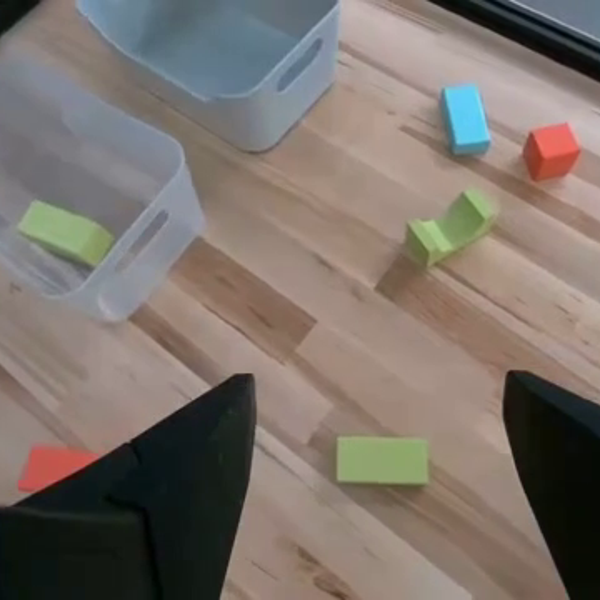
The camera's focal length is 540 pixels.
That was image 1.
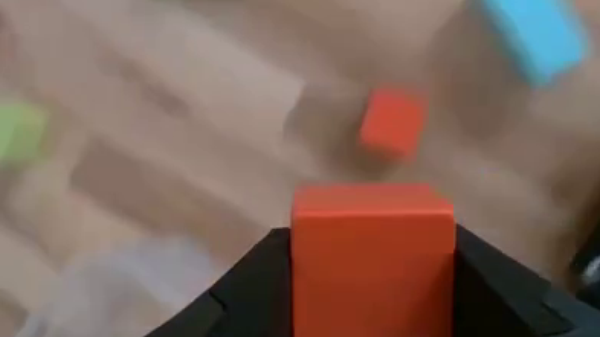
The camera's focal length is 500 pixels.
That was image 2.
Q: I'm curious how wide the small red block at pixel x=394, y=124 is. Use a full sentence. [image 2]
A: The span of the small red block at pixel x=394, y=124 from edge to edge is 3.2 cm.
